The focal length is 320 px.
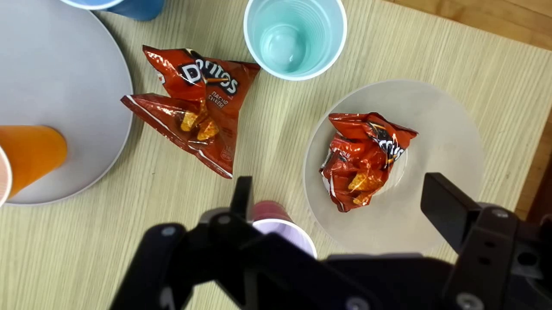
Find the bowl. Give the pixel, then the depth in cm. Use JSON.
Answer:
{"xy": [448, 129], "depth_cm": 42.6}

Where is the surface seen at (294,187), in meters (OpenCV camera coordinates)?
(0.022, 0.043, 0.425)

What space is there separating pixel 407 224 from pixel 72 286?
18.22 inches

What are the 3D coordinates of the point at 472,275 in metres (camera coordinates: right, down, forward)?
(0.048, 0.030, 0.078)

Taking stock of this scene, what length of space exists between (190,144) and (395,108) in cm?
26.4

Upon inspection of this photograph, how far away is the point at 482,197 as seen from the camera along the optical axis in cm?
44.7

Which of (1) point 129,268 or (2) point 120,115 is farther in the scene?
(2) point 120,115

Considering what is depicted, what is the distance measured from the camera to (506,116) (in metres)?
0.433

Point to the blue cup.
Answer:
[140, 9]

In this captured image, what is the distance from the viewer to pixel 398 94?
0.404m

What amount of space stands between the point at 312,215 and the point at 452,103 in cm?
23.8

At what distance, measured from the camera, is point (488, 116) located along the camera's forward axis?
0.431 m

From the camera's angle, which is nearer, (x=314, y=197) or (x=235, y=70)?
(x=235, y=70)

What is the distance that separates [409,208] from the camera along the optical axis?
0.437 m

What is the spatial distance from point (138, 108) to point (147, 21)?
0.154 metres

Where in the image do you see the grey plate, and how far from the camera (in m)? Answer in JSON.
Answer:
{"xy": [64, 86], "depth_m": 0.382}

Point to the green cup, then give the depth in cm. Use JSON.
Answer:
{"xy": [296, 38], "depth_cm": 39.1}

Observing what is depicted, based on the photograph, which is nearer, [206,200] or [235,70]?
[235,70]

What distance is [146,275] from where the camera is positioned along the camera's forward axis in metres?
0.088

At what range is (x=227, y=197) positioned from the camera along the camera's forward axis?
1.382 ft

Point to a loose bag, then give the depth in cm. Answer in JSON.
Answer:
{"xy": [217, 112], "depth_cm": 34.1}

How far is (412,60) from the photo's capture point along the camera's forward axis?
1.347ft

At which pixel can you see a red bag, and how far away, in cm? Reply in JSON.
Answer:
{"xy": [366, 163], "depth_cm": 38.4}
